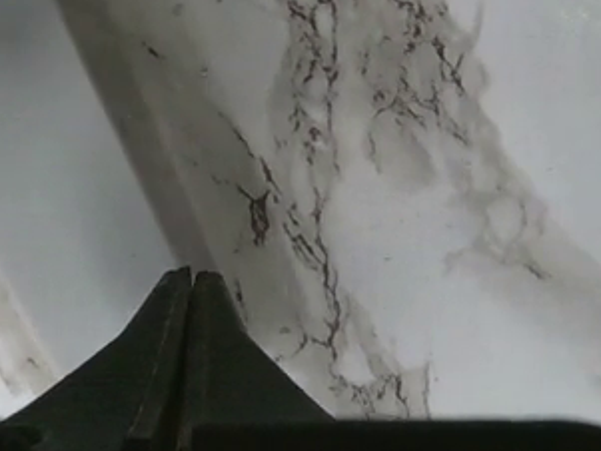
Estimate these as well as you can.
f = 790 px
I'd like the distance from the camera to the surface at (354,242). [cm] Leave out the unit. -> 19.6
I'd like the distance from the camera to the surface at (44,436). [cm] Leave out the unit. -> 7.3
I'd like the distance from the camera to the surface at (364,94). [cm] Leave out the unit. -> 17.4
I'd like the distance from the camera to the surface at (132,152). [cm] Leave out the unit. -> 18.9
